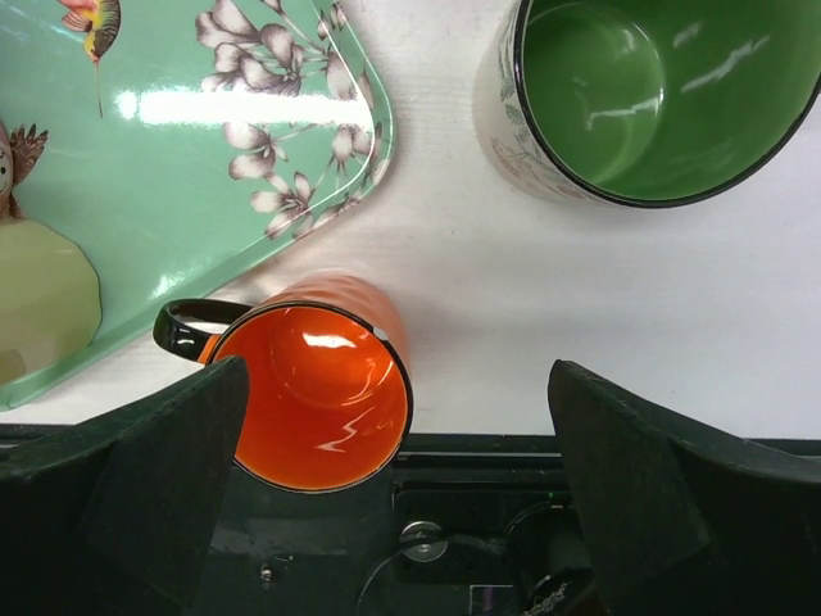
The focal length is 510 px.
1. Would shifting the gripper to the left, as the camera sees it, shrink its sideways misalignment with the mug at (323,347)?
yes
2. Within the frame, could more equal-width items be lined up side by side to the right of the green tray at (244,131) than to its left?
yes
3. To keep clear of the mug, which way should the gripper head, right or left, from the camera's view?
right
